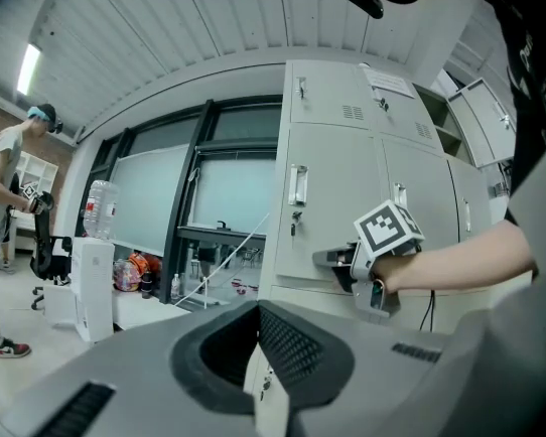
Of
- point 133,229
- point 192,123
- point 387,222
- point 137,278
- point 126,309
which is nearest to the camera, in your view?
point 387,222

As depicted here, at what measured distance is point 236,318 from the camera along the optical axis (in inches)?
3.06

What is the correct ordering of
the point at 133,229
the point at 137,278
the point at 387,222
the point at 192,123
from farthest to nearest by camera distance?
the point at 192,123, the point at 133,229, the point at 137,278, the point at 387,222

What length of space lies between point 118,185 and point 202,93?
1729mm

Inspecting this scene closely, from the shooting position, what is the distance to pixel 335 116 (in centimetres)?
43.1

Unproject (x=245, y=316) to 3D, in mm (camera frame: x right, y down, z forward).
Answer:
(-17, 63, 85)

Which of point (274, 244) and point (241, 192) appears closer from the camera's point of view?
point (274, 244)

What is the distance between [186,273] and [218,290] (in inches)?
14.10

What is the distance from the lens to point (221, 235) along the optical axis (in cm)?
112.2

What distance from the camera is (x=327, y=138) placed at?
0.416 metres

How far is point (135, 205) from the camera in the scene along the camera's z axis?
1.384 m

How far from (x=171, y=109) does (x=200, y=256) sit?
1970 millimetres

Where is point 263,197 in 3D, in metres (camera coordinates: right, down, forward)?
(-0.075, -0.166, 1.207)

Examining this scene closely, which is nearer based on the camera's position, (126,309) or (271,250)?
(271,250)

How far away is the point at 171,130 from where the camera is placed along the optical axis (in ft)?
5.262

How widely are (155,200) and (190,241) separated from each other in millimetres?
622

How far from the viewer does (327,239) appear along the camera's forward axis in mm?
359

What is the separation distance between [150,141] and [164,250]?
5.544 ft

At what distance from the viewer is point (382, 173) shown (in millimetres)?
378

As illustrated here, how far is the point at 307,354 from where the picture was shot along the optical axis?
0.058 m

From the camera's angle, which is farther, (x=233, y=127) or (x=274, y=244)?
(x=233, y=127)

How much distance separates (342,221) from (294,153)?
0.224m

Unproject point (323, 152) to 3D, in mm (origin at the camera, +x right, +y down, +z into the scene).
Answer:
(145, -186, 408)
